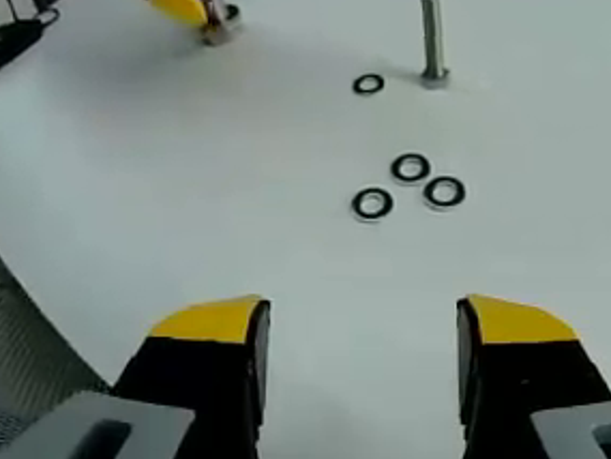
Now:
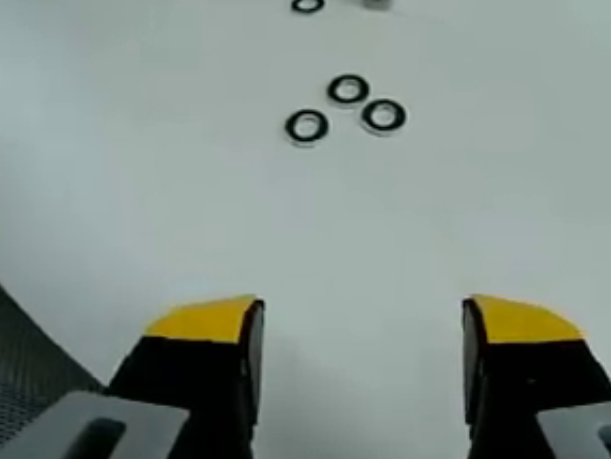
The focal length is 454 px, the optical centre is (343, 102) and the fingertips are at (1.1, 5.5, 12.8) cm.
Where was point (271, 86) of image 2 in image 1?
[335, 166]
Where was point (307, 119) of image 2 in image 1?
[372, 197]
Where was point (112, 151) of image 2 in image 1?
[182, 227]
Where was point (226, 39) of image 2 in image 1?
[291, 121]
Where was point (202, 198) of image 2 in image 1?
[271, 272]
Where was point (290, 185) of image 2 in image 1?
[354, 260]
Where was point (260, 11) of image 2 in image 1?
[322, 94]
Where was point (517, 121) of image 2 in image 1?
[570, 189]
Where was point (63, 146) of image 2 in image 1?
[133, 222]
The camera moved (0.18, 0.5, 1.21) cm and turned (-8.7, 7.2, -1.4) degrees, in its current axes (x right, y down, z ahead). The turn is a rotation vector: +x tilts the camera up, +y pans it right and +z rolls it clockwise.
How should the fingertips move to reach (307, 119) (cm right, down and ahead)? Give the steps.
In image 1: (372, 197)
Lens distortion: small
Without the rotation = (372, 197) rotated by (8.7, -7.2, 1.4) degrees = (313, 127)
Disparity in y = 127 - 119 = 8 px, too small to triangulate
Estimated depth: about 20.3 cm
Right of the camera = (x - centre x) * depth / focal length = (307 - 343) * 20.3 / 454 = -1.6 cm
Down from the camera = (y - centre y) * depth / focal length = (119 - 102) * 20.3 / 454 = 0.8 cm
Offset = (right, down, depth) - fingertips = (-1.6, 0.8, 20.3) - (1.1, 5.5, 12.8) = (-2.7, -4.7, 7.5) cm
Between the fingers? no
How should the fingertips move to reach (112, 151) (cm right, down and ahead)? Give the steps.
In image 1: (182, 227)
Lens distortion: too large to triangulate
Estimated depth: about 19.9 cm
Right of the camera: about -11.2 cm
Down from the camera: about 2.4 cm
Offset = (right, down, depth) - fingertips = (-11.2, 2.4, 19.9) - (1.1, 5.5, 12.8) = (-12.3, -3.1, 7.1) cm
Between the fingers? no
